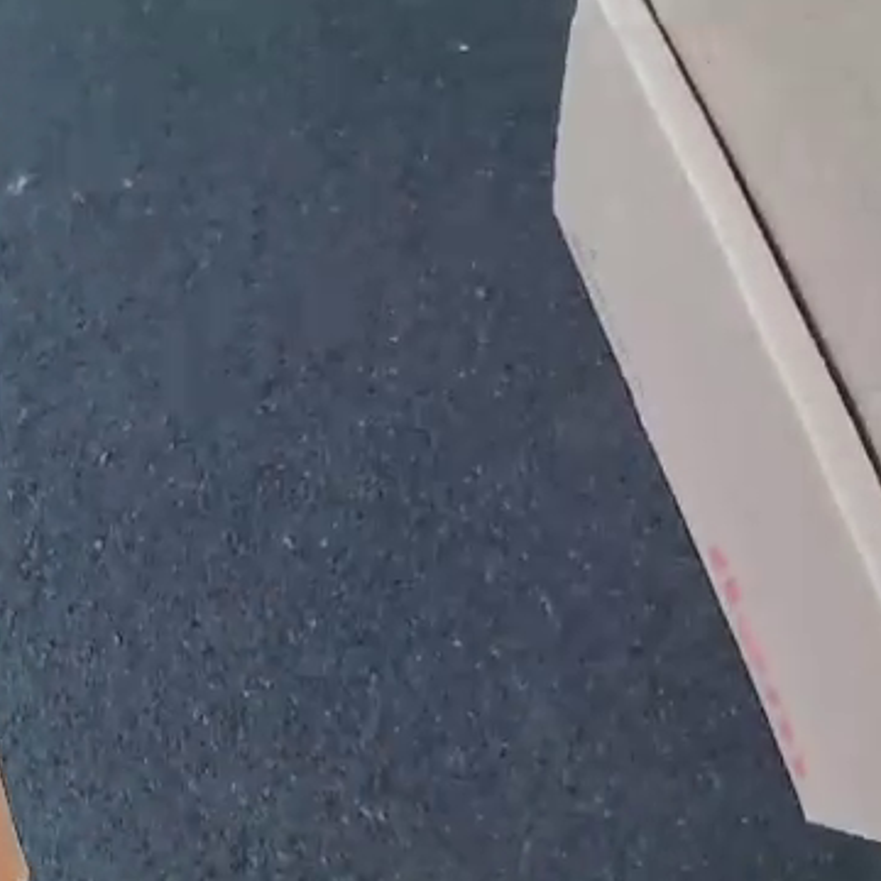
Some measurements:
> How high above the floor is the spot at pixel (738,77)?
about 0.098m
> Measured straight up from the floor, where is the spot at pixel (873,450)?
about 0.087m
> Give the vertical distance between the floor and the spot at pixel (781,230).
about 0.091m
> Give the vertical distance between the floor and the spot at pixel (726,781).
about 0.000m
